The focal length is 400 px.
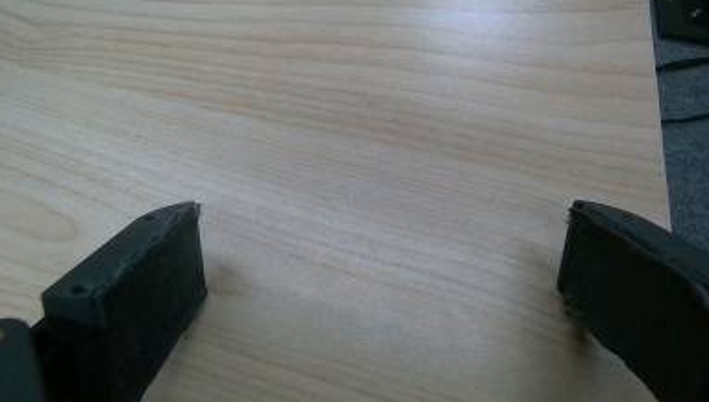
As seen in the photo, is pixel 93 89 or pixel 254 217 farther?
pixel 93 89

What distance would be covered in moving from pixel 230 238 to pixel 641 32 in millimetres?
172

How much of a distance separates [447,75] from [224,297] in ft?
0.358

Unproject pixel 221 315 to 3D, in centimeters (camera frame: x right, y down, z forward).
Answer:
(-3.7, 3.2, 11.3)

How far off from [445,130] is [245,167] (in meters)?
0.069

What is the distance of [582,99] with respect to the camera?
0.143 m

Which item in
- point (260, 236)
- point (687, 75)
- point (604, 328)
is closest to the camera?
point (604, 328)

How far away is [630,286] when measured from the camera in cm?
7.1

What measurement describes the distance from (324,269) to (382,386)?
35 mm

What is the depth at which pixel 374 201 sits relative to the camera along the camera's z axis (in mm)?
128

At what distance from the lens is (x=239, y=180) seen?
0.132m

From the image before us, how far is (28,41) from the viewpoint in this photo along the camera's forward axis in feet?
0.541

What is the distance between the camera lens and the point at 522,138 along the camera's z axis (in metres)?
0.137

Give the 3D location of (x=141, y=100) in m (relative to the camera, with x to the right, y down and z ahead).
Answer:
(-0.080, -0.038, 0.149)

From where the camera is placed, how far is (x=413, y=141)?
0.137m

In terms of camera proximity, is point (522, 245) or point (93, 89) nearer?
point (522, 245)

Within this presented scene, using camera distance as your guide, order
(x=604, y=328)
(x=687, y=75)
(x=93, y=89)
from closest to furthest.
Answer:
(x=604, y=328) < (x=93, y=89) < (x=687, y=75)

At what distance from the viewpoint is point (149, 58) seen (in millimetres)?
158

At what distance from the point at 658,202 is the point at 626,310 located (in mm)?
71

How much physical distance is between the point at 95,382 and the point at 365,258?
0.074 meters

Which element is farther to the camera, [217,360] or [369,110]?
[369,110]

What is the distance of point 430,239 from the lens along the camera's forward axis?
12.1cm

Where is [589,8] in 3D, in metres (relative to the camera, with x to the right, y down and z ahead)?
(0.096, -0.079, 0.164)
